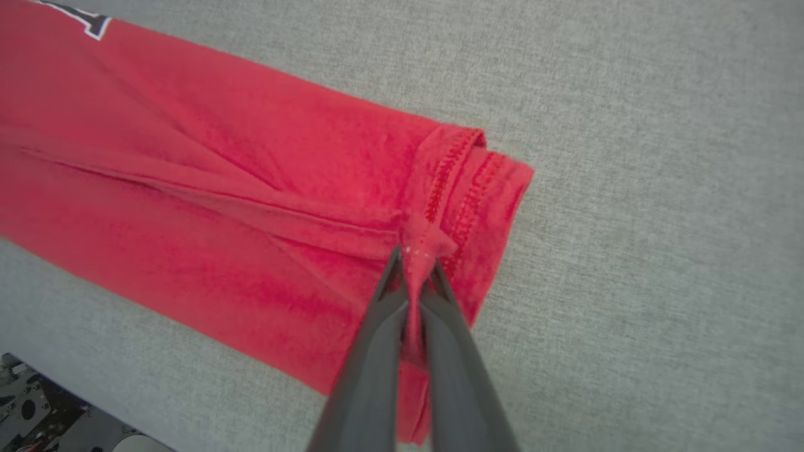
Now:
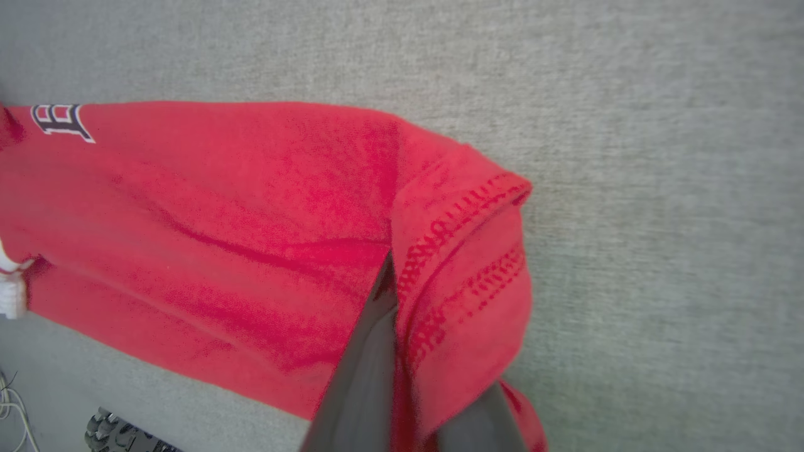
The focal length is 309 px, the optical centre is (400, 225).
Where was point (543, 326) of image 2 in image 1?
[538, 313]
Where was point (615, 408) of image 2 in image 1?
[582, 387]
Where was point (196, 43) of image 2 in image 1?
[278, 17]
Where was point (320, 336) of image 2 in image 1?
[341, 297]
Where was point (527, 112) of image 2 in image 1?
[553, 151]
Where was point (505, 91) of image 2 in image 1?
[540, 132]
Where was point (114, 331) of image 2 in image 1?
[88, 264]
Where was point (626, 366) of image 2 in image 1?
[594, 353]
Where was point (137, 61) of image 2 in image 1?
[206, 13]
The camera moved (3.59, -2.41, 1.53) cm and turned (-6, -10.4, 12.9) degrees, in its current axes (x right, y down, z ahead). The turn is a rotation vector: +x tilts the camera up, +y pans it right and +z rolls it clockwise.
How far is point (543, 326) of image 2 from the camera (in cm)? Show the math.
Match in image 1: (538, 313)
Lens distortion: small
Without the rotation = (538, 313) rotated by (6, 10.4, -12.9) degrees = (623, 245)
Shift in y = 245 − 326 = -81 px
Pixels from centre = 245 − 225 = 20 px
Depth = (focal length × move down − pixels from centre × move ahead) ÷ shift = (309 × (-2.41) − 20 × 1.53) ÷ (-81) = (-744.69 − 30.6) ÷ (-81) = -775.29 ÷ (-81) = 9.6 cm
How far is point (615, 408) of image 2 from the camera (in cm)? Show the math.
Match in image 1: (582, 387)
Lens distortion: small
Without the rotation = (582, 387) rotated by (6, 10.4, -12.9) degrees = (690, 313)
Shift in y = 313 − 408 = -95 px
Pixels from centre = 313 − 225 = 88 px
Depth = (focal length × move down − pixels from centre × move ahead) ÷ shift = (309 × (-2.41) − 88 × 1.53) ÷ (-95) = (-744.69 − 134.64) ÷ (-95) = -879.33 ÷ (-95) = 9.3 cm
